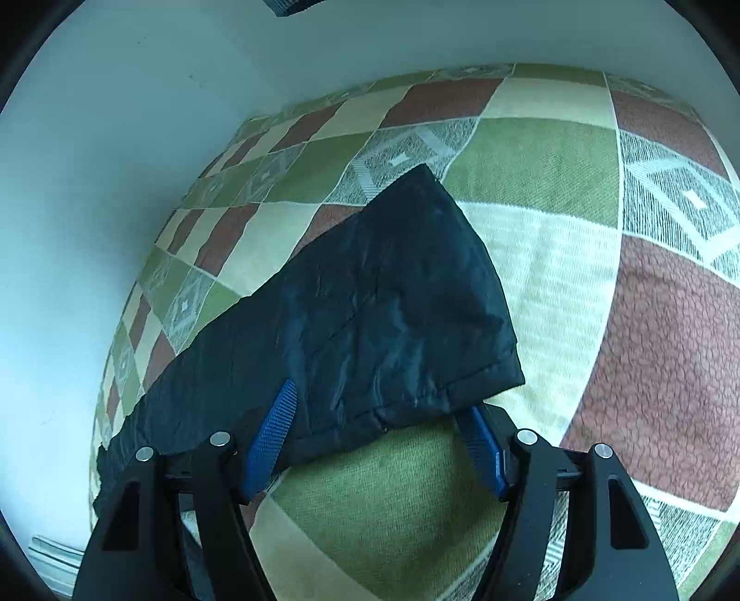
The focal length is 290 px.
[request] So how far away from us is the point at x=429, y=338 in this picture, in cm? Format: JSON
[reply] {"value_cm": 11}
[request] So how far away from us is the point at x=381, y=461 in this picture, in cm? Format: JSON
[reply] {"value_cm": 11}
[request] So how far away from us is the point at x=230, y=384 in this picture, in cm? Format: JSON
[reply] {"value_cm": 17}
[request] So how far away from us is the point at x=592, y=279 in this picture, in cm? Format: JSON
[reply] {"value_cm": 9}
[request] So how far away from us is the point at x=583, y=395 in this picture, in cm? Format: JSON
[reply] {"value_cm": 8}
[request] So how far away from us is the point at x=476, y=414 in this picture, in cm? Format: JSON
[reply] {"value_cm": 9}
